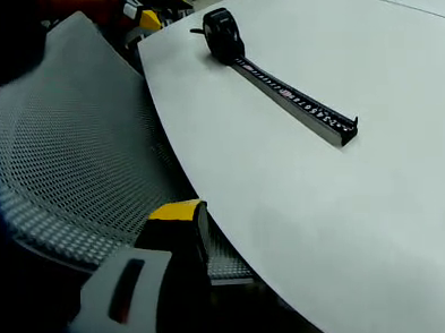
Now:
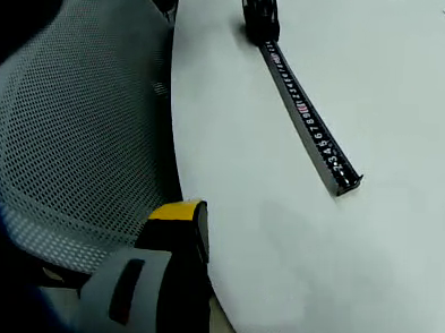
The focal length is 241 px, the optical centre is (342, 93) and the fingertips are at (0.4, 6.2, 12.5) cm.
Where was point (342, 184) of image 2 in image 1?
[342, 133]
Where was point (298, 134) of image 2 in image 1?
[288, 113]
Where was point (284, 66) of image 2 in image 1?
[258, 70]
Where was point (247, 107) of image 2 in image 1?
[235, 108]
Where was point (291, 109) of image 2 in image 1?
[275, 97]
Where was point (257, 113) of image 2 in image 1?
[246, 110]
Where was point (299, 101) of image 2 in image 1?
[281, 89]
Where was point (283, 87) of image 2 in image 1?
[262, 85]
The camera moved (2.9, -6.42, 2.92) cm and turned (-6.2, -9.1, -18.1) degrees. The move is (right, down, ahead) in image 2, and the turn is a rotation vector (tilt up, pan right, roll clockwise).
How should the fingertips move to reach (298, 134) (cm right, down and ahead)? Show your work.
Same point in image 1: (288, 113)
Lens distortion: small
With the camera's turn undone = (288, 113) rotated by (6.2, 9.1, 18.1) degrees = (327, 76)
Shift in y = 76 − 134 = -58 px
Pixels from centre = 76 − 93 = -17 px
Depth = (focal length × move down − pixels from centre × move ahead) / shift = (241 × (-6.42) − (-17) × 2.92) / (-58) = (-1547.22 − (-49.64)) / (-58) = -1497.58 / (-58) = 25.8 cm
Right of the camera ≈ -4.9 cm
Down from the camera ≈ 4.5 cm
Offset = (right, down, depth) − fingertips = (-4.9, 4.5, 25.8) − (0.4, 6.2, 12.5) = (-5.3, -1.7, 13.3) cm
Between the fingers? no
